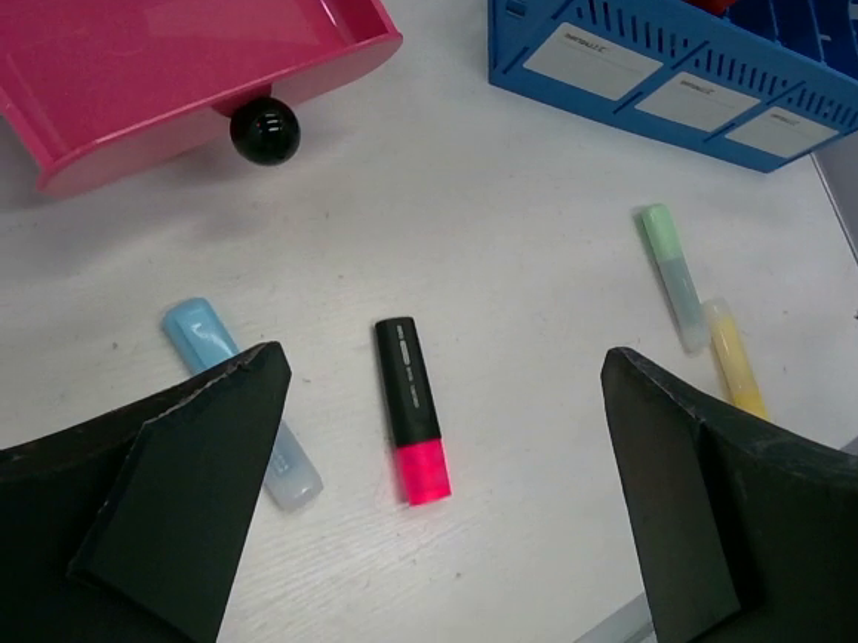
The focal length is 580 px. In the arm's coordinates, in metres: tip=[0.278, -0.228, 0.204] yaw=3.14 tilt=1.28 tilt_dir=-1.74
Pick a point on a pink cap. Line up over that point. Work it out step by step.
Pink cap: at (423, 468)
Spot straight below the gripper: (284, 430)
Gap right in the image ≈ 0.073 m
Gap up in the image ≈ -0.018 m
Image right, in the arm's axes = (cos(yaw), sin(yaw)) = (cos(3.14), sin(3.14)) = (-1.000, 0.002)
Image up, in the arm's axes = (-sin(yaw), cos(yaw)) = (-0.002, -1.000)
Move = gap right × image right + gap up × image up = 0.073 × (-1.000, 0.002) + (-0.018) × (-0.002, -1.000) = (-0.073, 0.018) m
Target = tip + move = (0.278, -0.228) + (-0.073, 0.018) = (0.205, -0.210) m
Length of the move = √((-0.073)² + 0.018²) = 0.075 m
Lined up to begin with (within 0.02 m)? 0.075 ≥ 0.02, so no
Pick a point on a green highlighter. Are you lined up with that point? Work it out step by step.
Green highlighter: at (657, 217)
Spot straight below the gripper: (284, 430)
Gap right in the image ≈ 0.264 m
Gap up in the image ≈ 0.177 m
Image right, in the arm's axes = (cos(yaw), sin(yaw)) = (cos(3.14), sin(3.14)) = (-1.000, 0.002)
Image up, in the arm's axes = (-sin(yaw), cos(yaw)) = (-0.002, -1.000)
Move = gap right × image right + gap up × image up = 0.264 × (-1.000, 0.002) + 0.177 × (-0.002, -1.000) = (-0.264, -0.176) m
Target = tip + move = (0.278, -0.228) + (-0.264, -0.176) = (0.014, -0.404) m
Length of the move = √((-0.264)² + (-0.176)²) = 0.317 m
Lined up (within 0.02 m)? 0.317 ≥ 0.02, so no
